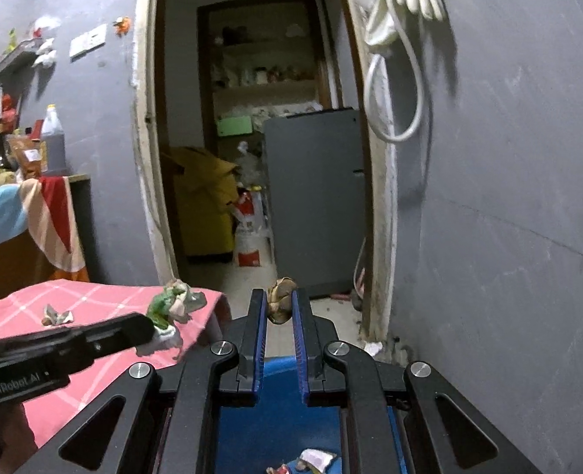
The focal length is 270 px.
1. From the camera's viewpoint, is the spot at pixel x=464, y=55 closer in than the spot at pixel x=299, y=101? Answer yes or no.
Yes.
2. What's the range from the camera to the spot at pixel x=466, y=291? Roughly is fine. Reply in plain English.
Judging by eye, the spot at pixel x=466, y=291 is 21 inches from the camera.
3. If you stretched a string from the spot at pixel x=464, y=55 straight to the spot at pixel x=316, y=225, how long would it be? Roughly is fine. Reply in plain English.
In the real scene, the spot at pixel x=464, y=55 and the spot at pixel x=316, y=225 are separated by 35 inches, point to point.
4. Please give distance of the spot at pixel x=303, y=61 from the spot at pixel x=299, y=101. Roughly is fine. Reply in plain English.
Going straight from the spot at pixel x=303, y=61 to the spot at pixel x=299, y=101 covers 13 inches.
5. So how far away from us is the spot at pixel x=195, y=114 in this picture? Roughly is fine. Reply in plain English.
Looking through the camera, the spot at pixel x=195, y=114 is about 69 inches away.
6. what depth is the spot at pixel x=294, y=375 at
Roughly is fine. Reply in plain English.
Measured from the camera, the spot at pixel x=294, y=375 is 14 inches away.
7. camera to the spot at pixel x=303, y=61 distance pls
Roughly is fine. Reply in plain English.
The spot at pixel x=303, y=61 sits 67 inches from the camera.
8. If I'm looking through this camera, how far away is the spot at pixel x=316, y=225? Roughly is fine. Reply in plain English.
Along the camera's viewing axis, the spot at pixel x=316, y=225 is 45 inches out.
